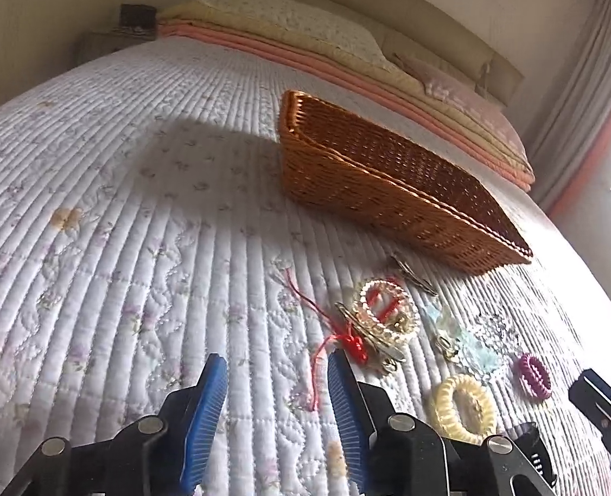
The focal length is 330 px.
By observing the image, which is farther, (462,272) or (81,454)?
(462,272)

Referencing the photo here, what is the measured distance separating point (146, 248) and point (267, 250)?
81 mm

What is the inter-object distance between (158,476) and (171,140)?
299 millimetres

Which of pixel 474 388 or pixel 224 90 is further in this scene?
pixel 224 90

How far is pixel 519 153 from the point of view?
4.419 feet

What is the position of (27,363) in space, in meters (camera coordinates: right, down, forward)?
(-0.120, 0.048, 0.101)

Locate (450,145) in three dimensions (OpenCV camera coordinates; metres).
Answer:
(0.554, -0.401, 1.154)

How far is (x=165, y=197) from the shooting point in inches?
8.79

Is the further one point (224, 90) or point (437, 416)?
point (224, 90)

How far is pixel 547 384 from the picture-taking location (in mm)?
241

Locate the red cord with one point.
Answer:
[358,348]

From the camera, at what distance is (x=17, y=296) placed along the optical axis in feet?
0.392

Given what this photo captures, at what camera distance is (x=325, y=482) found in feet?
0.397

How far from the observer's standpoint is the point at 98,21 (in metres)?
1.195

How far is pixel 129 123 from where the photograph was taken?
0.949 ft

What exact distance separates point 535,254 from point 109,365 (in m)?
0.733

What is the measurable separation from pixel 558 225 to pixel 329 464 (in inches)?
88.29

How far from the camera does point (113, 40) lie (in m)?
1.155

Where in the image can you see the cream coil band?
[464,405]
